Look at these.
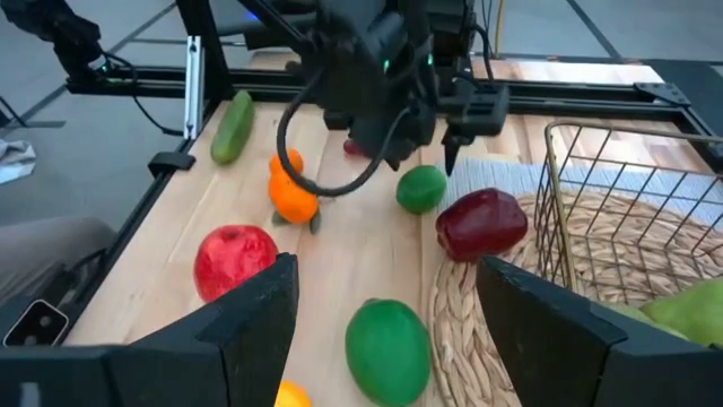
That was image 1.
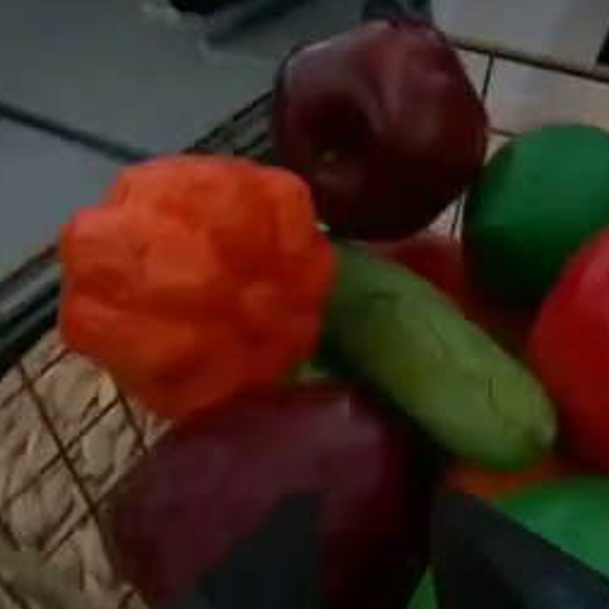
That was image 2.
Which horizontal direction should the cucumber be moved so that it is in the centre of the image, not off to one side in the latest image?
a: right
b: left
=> b: left
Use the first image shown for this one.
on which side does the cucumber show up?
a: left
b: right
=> a: left
